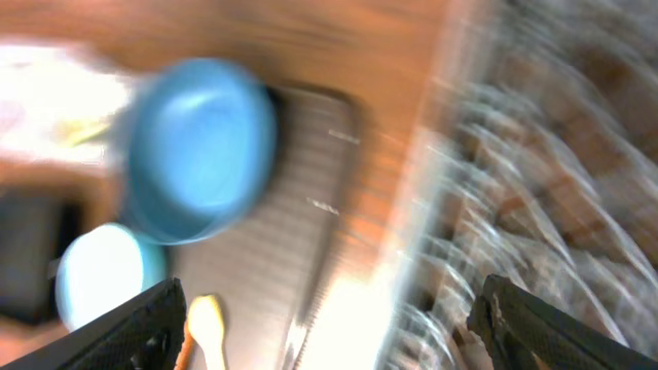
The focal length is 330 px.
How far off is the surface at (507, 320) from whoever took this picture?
~8.1 cm
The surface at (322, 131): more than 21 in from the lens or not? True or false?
false
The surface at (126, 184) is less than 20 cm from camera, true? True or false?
false
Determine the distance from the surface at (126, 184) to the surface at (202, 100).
~13.2 cm
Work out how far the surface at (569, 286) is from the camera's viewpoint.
~24.3 cm
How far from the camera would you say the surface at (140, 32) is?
~49.2 cm
